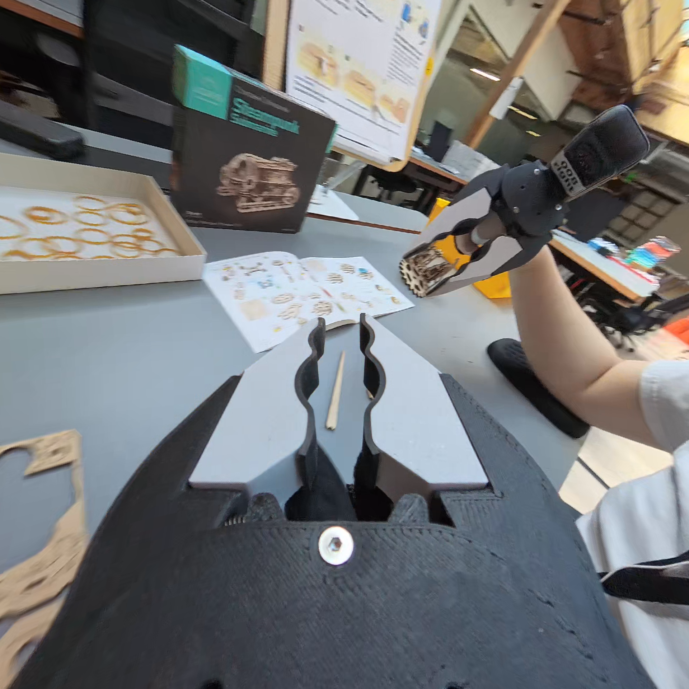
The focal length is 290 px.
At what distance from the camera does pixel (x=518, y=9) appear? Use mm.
4537 millimeters.
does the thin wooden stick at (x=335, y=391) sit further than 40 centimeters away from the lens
No.
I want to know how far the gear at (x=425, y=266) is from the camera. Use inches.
11.6 inches.
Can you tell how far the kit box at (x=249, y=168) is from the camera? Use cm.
37.0 centimeters.
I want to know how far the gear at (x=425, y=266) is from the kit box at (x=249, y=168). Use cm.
26.1 centimeters.
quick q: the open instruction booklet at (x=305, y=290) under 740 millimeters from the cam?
Yes.
